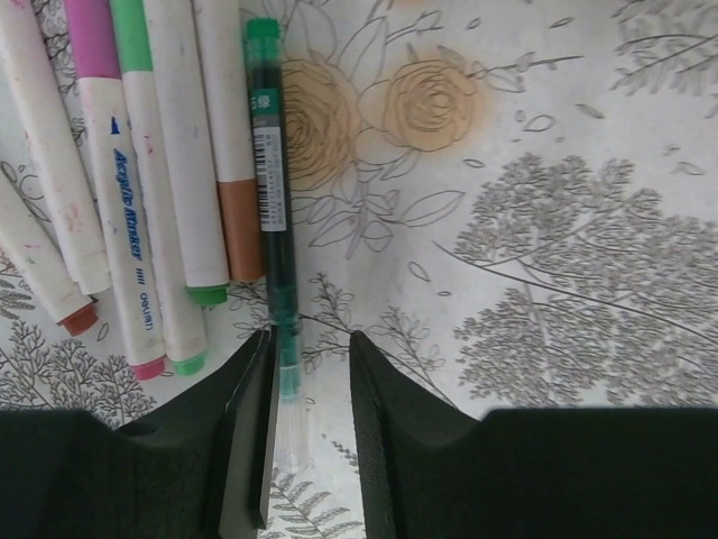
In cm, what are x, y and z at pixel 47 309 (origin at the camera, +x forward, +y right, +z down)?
(14.2, -9.7, 1.2)

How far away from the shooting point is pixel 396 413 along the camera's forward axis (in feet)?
0.265

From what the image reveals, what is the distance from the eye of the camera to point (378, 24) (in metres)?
0.140

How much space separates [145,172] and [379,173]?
0.069 m

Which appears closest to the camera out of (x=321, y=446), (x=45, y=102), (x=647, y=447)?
(x=647, y=447)

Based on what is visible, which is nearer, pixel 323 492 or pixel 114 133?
pixel 114 133

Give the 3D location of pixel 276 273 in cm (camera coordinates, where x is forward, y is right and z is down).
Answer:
(14.6, -2.5, 0.1)

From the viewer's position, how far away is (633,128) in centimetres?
15.2

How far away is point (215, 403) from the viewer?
8.4cm

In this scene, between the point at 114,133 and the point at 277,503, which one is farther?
the point at 277,503

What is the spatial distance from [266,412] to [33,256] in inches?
3.49

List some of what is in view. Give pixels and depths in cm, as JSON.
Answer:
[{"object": "green pen", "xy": [273, 202], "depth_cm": 13.9}]

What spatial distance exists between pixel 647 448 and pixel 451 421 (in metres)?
0.046

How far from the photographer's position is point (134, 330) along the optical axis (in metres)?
0.145

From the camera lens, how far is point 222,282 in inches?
5.61

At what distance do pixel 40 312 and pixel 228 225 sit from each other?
0.246ft

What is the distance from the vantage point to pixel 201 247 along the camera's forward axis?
0.455ft

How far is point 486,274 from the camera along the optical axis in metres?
0.159
